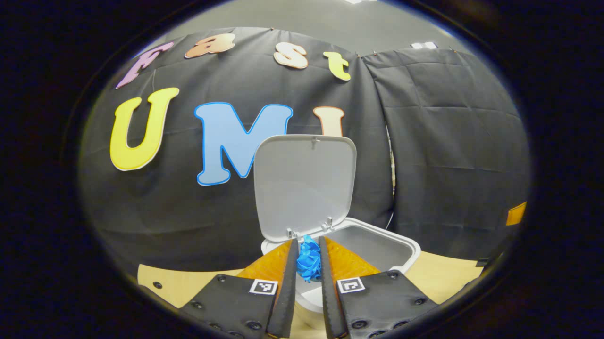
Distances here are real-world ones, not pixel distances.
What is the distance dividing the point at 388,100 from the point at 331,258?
90.5cm

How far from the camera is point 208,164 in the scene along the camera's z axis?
1.475 ft

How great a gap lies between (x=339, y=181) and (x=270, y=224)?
0.169 metres

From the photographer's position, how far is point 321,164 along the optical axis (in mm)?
274

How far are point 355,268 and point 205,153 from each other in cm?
54.3

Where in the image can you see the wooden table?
[189, 283]

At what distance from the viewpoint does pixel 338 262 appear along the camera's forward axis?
0.090 meters

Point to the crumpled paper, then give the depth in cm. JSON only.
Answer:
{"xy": [308, 259], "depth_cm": 10.8}

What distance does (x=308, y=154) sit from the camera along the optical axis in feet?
0.840

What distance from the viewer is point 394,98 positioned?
62.6cm

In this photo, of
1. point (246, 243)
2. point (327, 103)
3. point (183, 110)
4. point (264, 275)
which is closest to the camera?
point (264, 275)

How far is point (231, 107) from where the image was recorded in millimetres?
476

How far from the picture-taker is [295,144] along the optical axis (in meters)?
0.239

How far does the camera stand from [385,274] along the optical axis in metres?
0.059

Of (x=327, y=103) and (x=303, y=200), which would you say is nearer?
(x=303, y=200)

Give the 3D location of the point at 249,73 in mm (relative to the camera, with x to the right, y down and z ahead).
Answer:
(-237, -501, 493)

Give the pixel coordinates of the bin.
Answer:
(406, 249)

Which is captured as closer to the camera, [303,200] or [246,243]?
[303,200]

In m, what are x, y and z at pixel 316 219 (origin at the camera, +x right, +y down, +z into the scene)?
(0.026, 0.106, 0.295)

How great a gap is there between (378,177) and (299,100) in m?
0.579
